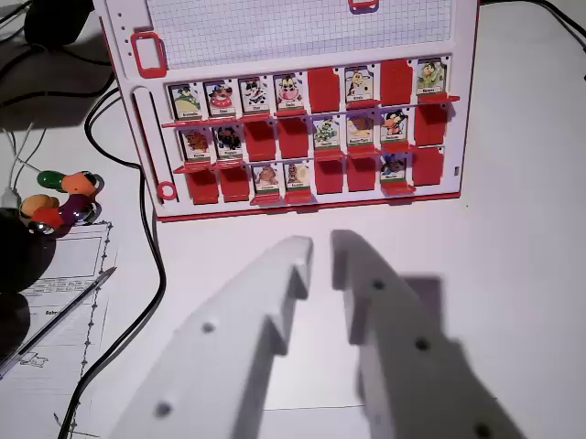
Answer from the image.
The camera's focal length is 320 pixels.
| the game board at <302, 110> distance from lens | 0.286 metres |
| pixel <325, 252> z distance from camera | 0.311 metres |
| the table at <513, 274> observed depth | 0.286 metres |
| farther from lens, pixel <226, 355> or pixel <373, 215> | pixel <373, 215> |
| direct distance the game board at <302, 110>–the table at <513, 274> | 0.241 metres |
